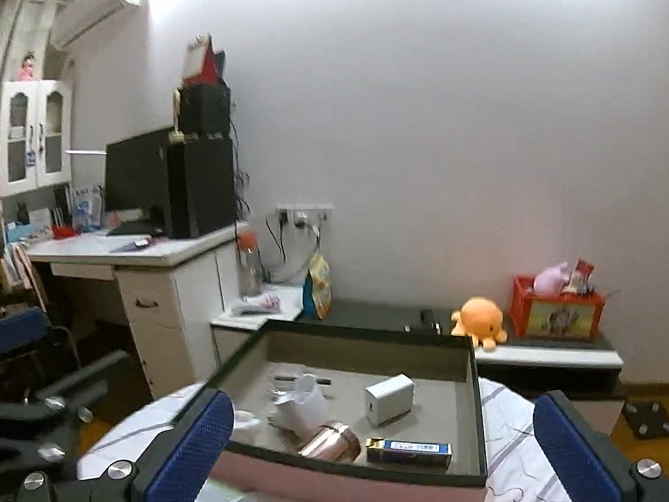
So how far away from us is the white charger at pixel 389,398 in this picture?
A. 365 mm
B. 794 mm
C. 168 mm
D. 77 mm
A
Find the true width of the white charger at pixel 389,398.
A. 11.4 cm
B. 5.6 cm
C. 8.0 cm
B
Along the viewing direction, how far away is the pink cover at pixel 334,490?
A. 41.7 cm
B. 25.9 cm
B
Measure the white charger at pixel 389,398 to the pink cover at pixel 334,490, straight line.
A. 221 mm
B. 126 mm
B
